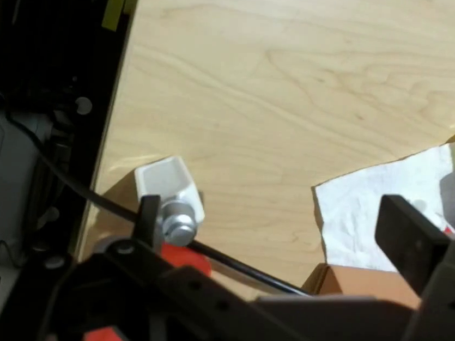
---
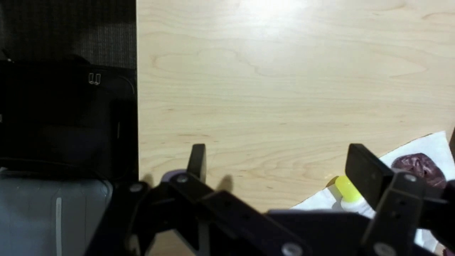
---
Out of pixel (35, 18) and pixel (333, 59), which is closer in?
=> Pixel (333, 59), it seems.
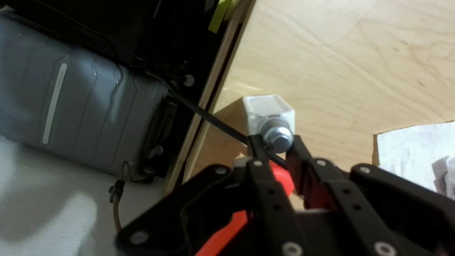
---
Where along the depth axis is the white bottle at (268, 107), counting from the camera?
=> Roughly 7.4 in.
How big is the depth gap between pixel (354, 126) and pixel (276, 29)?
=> Around 1.3 in, I think.
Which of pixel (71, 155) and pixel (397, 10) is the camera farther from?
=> It's pixel (71, 155).
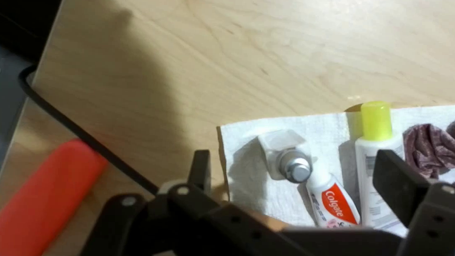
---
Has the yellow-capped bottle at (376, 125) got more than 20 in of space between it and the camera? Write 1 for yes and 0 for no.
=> 0
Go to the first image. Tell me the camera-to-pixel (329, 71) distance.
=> Its depth is about 10.4 in.
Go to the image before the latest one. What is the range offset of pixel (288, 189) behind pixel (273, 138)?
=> Close to 1.8 in.
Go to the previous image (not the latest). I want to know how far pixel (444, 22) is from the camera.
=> Pixel (444, 22) sits about 8.4 in away.
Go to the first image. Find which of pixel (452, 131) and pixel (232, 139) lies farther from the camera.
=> Pixel (452, 131) is further.
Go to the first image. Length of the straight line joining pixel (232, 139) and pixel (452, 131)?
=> 6.6 in
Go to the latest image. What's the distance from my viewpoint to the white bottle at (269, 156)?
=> Approximately 9.4 in.
